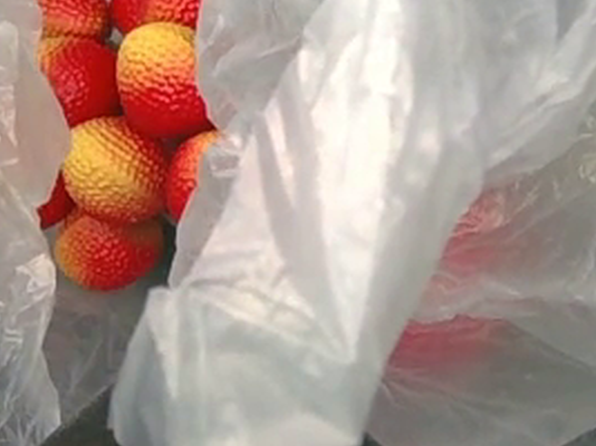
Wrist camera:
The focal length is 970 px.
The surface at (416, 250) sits 9.0 cm from the camera.
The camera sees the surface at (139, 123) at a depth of 31.1 cm.
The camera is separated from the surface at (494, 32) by 9.9 cm.
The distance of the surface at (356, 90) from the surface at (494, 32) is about 1.9 cm.
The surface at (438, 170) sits 9.1 cm from the camera.
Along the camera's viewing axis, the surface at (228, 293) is 8.5 cm out.
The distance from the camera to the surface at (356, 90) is 8.9 cm.
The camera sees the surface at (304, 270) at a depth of 8.6 cm.
